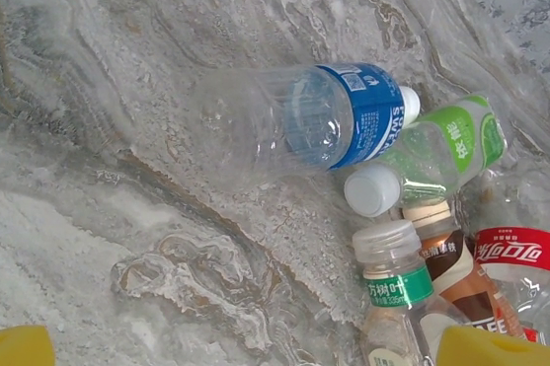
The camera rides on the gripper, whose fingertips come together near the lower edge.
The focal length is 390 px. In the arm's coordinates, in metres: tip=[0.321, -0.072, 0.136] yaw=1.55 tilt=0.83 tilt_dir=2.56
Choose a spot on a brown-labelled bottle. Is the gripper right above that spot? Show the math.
Brown-labelled bottle: at (460, 276)
Spot straight below the gripper: (123, 320)
Gap right in the image ≈ 0.224 m
Gap up in the image ≈ 0.025 m
Image right, in the arm's axes = (cos(yaw), sin(yaw)) = (cos(1.55), sin(1.55)) = (0.021, 1.000)
Image up, in the arm's axes = (-sin(yaw), cos(yaw)) = (-1.000, 0.021)
Move = gap right × image right + gap up × image up = 0.224 × (0.021, 1.000) + 0.025 × (-1.000, 0.021) = (-0.020, 0.225) m
Goal = tip + move = (0.321, -0.072) + (-0.020, 0.225) = (0.301, 0.153) m
Length of the move = √((-0.020)² + 0.225²) = 0.226 m
Lined up (within 0.02 m)? 0.226 ≥ 0.02, so no
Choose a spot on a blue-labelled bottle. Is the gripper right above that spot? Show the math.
Blue-labelled bottle: at (332, 112)
Spot straight below the gripper: (123, 320)
Gap right in the image ≈ 0.085 m
Gap up in the image ≈ 0.106 m
Image right, in the arm's axes = (cos(yaw), sin(yaw)) = (cos(1.55), sin(1.55)) = (0.021, 1.000)
Image up, in the arm's axes = (-sin(yaw), cos(yaw)) = (-1.000, 0.021)
Move = gap right × image right + gap up × image up = 0.085 × (0.021, 1.000) + 0.106 × (-1.000, 0.021) = (-0.104, 0.087) m
Goal = tip + move = (0.321, -0.072) + (-0.104, 0.087) = (0.217, 0.015) m
Length of the move = √((-0.104)² + 0.087²) = 0.136 m
Lined up (within 0.02 m)? 0.136 ≥ 0.02, so no
